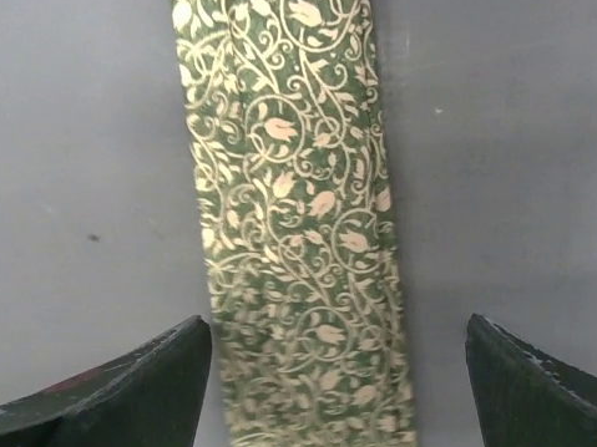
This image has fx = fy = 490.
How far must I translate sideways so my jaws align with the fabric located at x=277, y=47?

Left 0.6 in

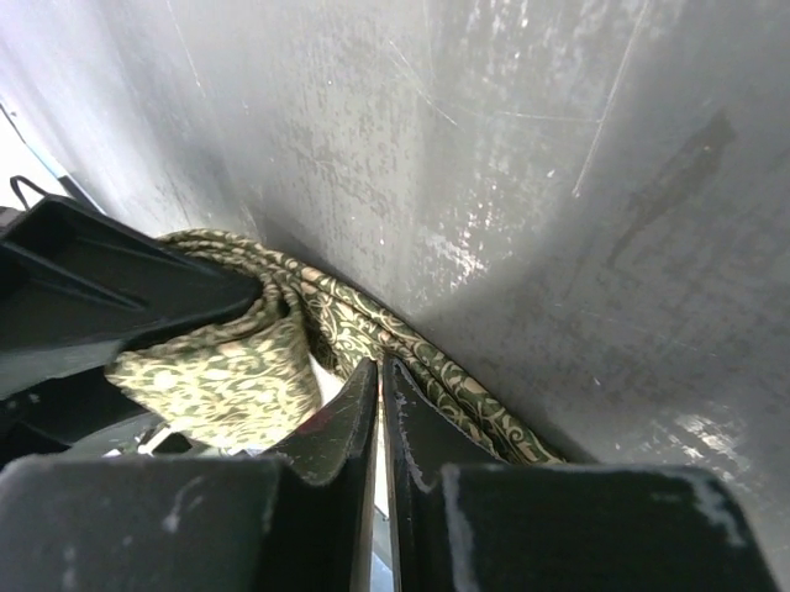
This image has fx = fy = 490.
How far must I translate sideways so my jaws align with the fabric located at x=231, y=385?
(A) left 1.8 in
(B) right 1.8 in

(A) left 1.8 in

